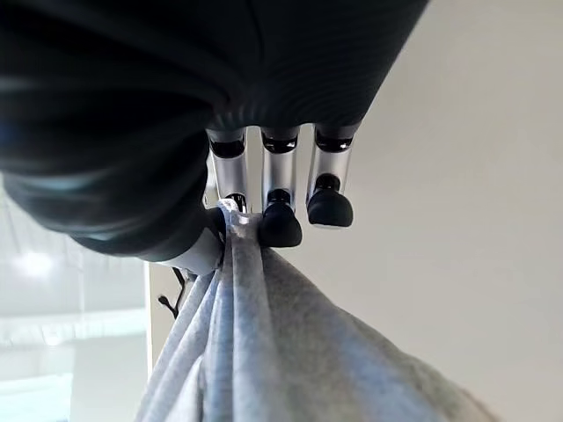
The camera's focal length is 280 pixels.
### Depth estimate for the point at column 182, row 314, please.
Around 10.7 cm.

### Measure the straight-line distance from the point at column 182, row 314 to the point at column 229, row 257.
Around 2.9 cm.

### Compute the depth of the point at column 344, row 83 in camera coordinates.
Around 7.8 cm.

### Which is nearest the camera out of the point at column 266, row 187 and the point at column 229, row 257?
The point at column 229, row 257.

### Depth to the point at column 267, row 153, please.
Around 13.2 cm.

